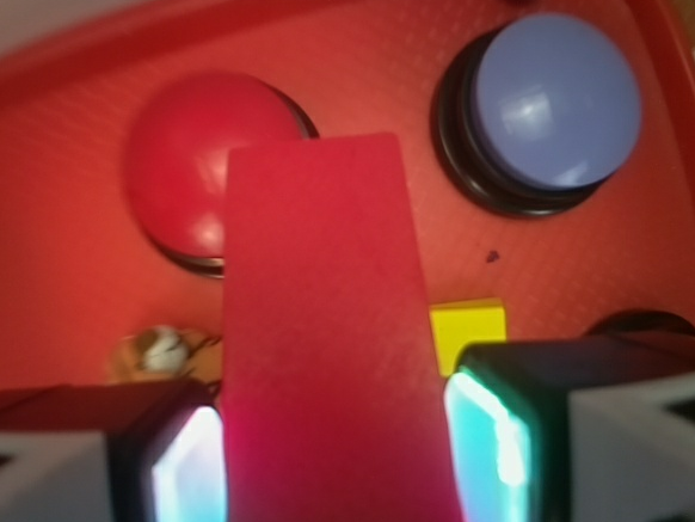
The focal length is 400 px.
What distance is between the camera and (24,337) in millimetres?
178

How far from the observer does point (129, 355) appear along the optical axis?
0.149 metres

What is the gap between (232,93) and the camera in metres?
0.144

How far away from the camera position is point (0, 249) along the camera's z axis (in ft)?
0.577

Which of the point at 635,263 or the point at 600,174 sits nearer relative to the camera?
the point at 600,174

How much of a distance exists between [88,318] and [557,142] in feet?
0.725

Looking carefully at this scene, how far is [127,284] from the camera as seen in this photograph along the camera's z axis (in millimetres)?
180

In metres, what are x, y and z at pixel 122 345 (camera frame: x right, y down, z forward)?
(-0.089, 0.034, 0.150)

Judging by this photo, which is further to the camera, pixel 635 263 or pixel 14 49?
pixel 635 263

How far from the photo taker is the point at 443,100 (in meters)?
0.174

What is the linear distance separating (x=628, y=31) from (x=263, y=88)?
0.191 m

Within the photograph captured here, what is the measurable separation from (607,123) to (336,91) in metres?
0.116

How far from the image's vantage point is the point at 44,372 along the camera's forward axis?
0.590 ft

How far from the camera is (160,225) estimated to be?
0.469 feet

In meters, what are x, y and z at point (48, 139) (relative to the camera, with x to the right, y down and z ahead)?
(-0.143, -0.059, 0.175)

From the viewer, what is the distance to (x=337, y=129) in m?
0.182

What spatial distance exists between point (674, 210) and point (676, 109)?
0.052 metres

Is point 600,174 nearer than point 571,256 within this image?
Yes

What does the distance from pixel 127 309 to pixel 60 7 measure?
5.32 inches

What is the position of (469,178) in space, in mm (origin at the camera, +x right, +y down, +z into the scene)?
(54, -36, 174)

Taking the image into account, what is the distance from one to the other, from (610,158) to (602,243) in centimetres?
5.1
